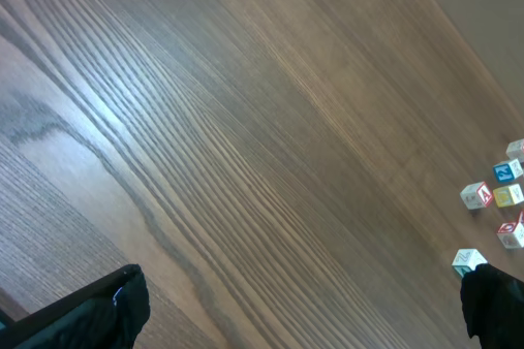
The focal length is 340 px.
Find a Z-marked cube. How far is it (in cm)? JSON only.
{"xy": [469, 259], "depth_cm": 46.9}
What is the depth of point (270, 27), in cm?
43.7
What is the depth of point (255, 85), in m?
0.41
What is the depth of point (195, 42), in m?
0.38
